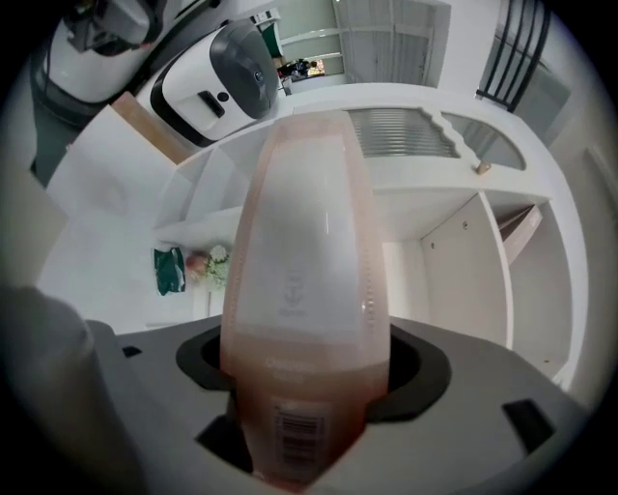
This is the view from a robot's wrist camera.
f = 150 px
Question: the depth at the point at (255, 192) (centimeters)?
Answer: 9.8

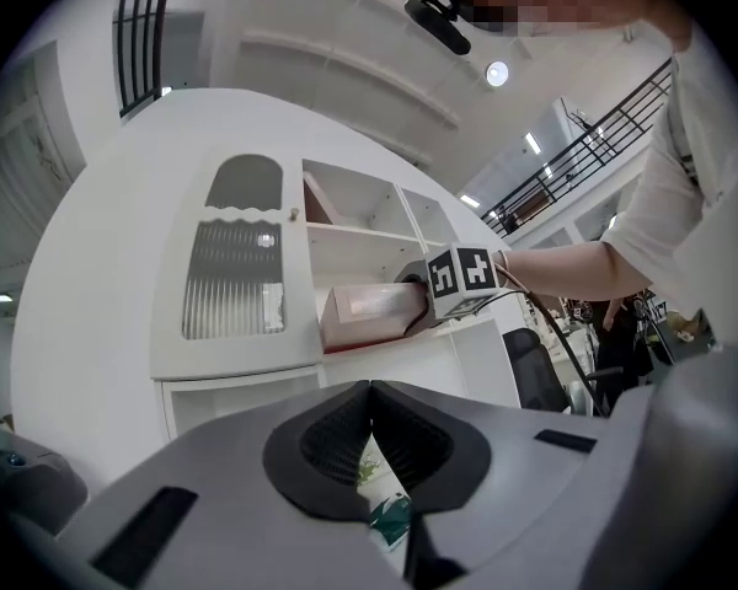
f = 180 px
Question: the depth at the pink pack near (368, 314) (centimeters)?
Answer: 27.1

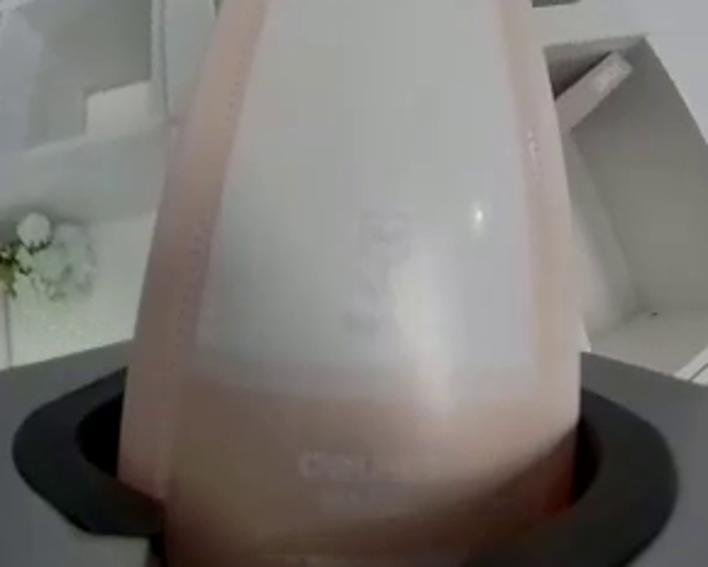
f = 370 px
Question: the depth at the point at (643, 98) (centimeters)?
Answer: 39.4

